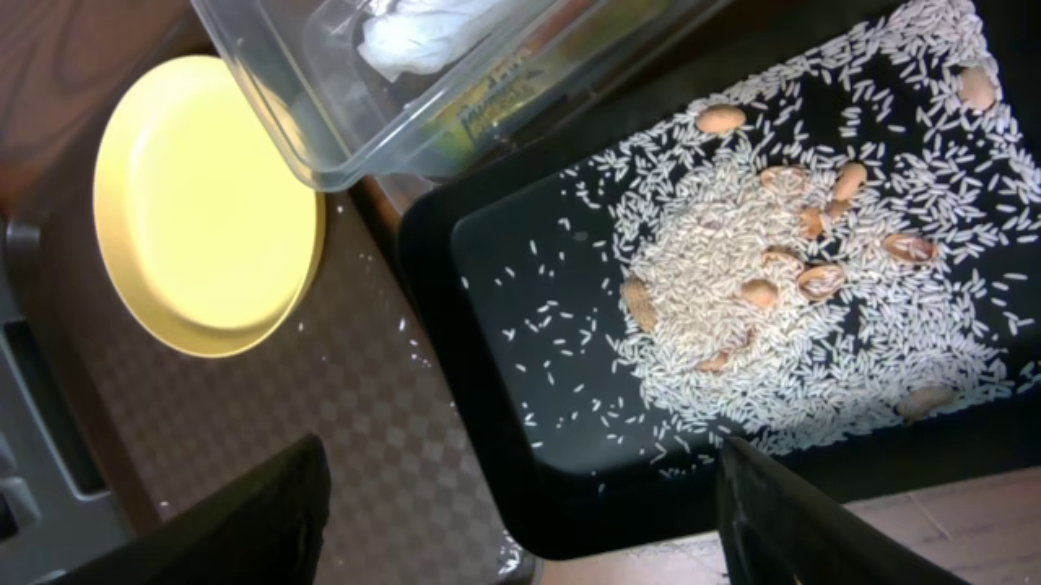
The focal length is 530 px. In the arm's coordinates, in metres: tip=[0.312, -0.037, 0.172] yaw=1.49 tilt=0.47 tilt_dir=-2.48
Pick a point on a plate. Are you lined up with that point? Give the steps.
Plate: at (207, 213)
Going straight down, the gripper lands at: (634, 331)
Offset right in the picture ≈ -0.277 m
Offset up in the picture ≈ 0.061 m
Picture right, in the arm's axes = (cos(yaw), sin(yaw)) = (cos(1.49), sin(1.49)) = (0.081, 0.997)
Picture up, in the arm's axes = (-sin(yaw), cos(yaw)) = (-0.997, 0.081)
Move = offset right × picture right + offset up × picture up = -0.277 × (0.081, 0.997) + 0.061 × (-0.997, 0.081) = (-0.083, -0.271) m
New position = tip + move = (0.312, -0.037) + (-0.083, -0.271) = (0.229, -0.308) m
Length of the move = √((-0.083)² + (-0.271)²) = 0.283 m
Lined up (within 0.02 m)? 0.283 ≥ 0.02, so no
